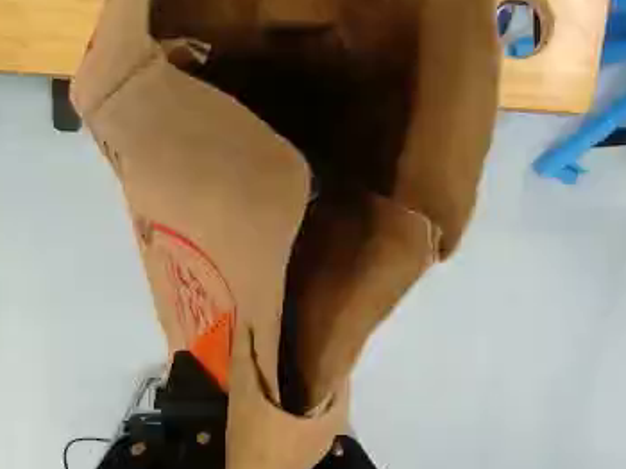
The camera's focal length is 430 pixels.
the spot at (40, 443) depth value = 1240 mm
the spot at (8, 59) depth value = 511 mm
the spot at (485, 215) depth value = 1418 mm
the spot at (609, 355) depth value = 1545 mm
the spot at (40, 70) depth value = 519 mm
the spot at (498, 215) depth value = 1433 mm
